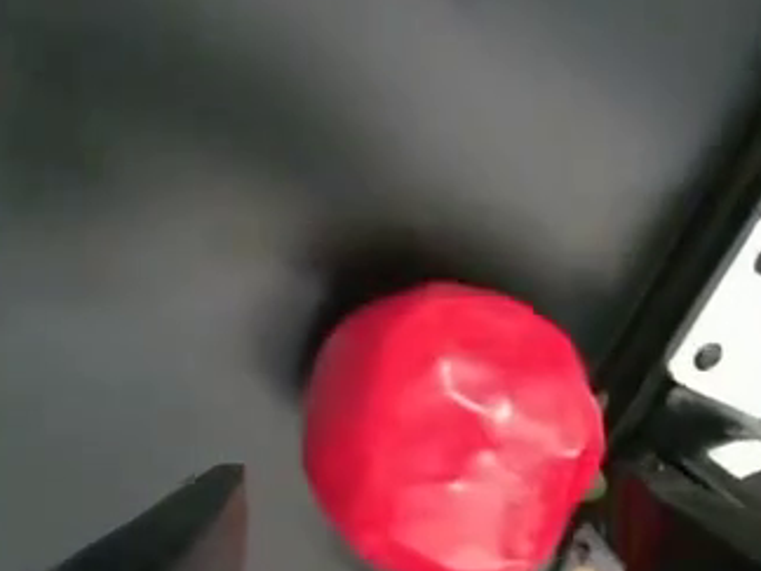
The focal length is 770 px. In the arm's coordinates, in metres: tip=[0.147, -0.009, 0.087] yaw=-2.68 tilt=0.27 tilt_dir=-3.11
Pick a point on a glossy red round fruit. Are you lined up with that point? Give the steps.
Glossy red round fruit: at (454, 440)
Where the gripper would land: (325, 278)
Offset right in the picture ≈ 0.016 m
Offset up in the picture ≈ -0.017 m
Picture right, in the arm's axes = (cos(yaw), sin(yaw)) = (cos(-2.68), sin(-2.68)) = (-0.895, -0.445)
Picture up, in the arm's axes = (-sin(yaw), cos(yaw)) = (0.445, -0.895)
Move = offset right × picture right + offset up × picture up = 0.016 × (-0.895, -0.445) + (-0.017) × (0.445, -0.895) = (-0.022, 0.008) m
New position = tip + move = (0.147, -0.009) + (-0.022, 0.008) = (0.125, -0.001) m
Length of the move = √((-0.022)² + 0.008²) = 0.023 m
Lined up (within 0.02 m)? 0.023 ≥ 0.02, so no
